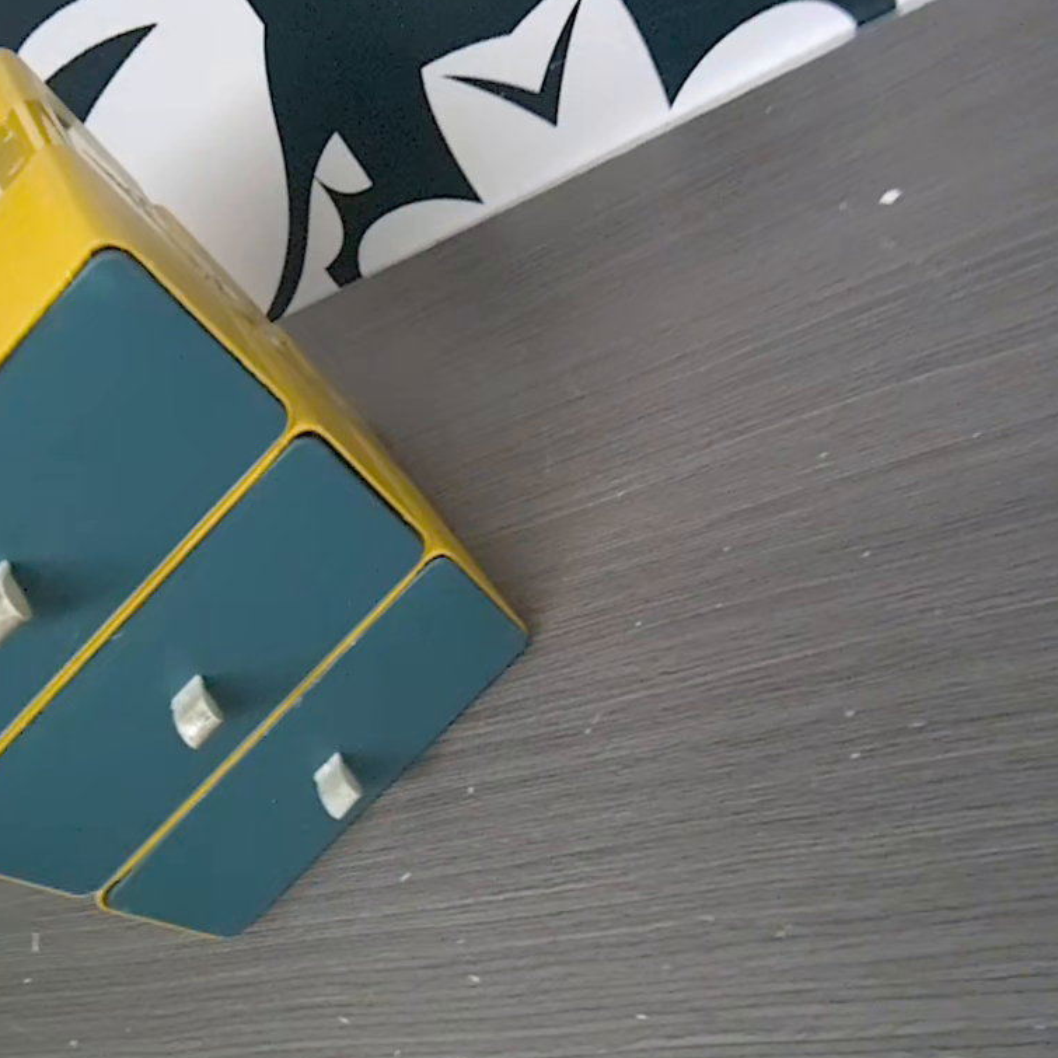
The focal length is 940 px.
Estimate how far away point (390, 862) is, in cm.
40.2
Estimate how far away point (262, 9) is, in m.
0.501
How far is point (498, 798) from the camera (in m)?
0.386
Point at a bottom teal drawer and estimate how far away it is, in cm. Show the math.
Position in the image: (443, 639)
Endpoints: (166, 921), (487, 597)
Size in pixels = sqrt((487 - 166)^2 + (921 - 597)^2) = 456 px
True size ≈ 18.3 cm
Depth = focal length * true size / size in pixels = 940 * 18.3 / 456 = 37.7 cm
